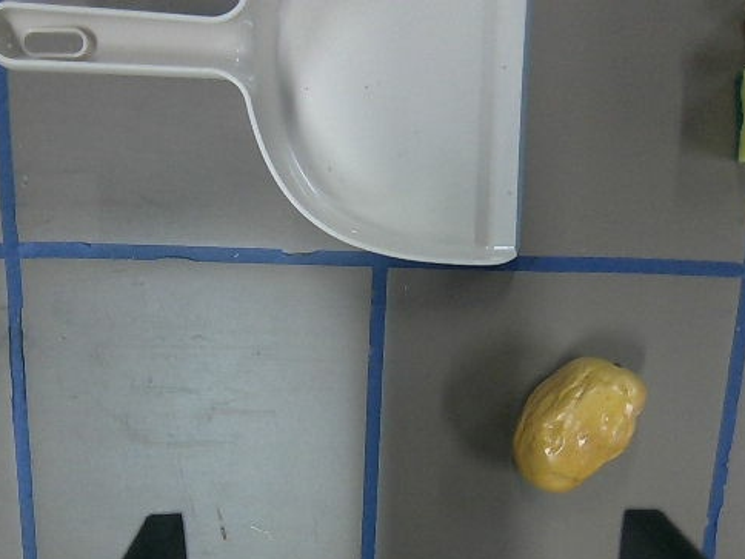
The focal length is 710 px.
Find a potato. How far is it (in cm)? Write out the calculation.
Location: (579, 424)
Opposite edges: (516, 466), (637, 376)
Size in pixels = √((637 - 516)² + (466 - 376)²) = 151 px
Actual size ≈ 9.5 cm
Depth = focal length × actual size / size in pixels = 710 × 9.5 / 151 = 44.7 cm
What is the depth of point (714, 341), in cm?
47.1
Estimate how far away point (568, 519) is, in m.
0.48
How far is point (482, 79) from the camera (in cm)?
44.2
